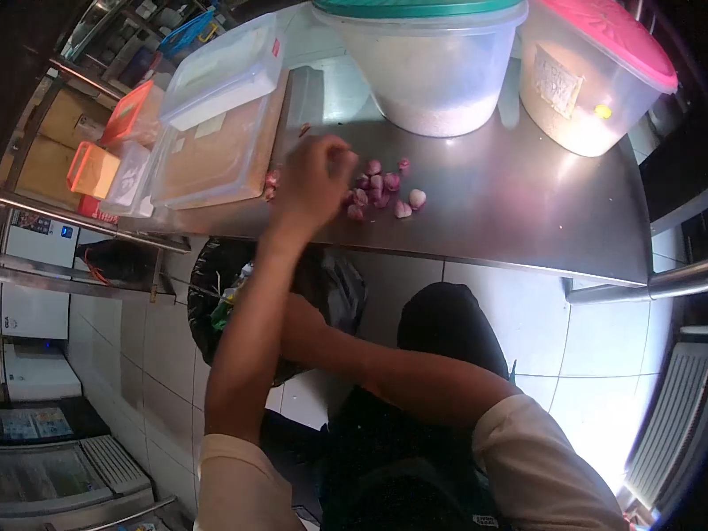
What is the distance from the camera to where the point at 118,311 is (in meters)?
1.039

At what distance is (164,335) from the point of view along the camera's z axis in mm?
950

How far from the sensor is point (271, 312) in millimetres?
267

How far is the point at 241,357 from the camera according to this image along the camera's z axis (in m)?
0.258

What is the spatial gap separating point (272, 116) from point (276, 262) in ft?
1.111

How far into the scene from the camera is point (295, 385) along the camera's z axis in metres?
0.746

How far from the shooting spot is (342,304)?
468 millimetres

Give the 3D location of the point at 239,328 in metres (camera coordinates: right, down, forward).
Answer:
(-0.118, 0.067, 0.260)

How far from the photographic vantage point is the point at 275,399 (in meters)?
0.740

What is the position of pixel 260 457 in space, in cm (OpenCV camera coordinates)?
(-9.6, 21.2, 23.0)

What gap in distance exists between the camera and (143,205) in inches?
20.10

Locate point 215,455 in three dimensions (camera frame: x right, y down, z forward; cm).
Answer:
(-14.1, 20.4, 20.7)

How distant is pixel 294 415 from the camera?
2.441ft
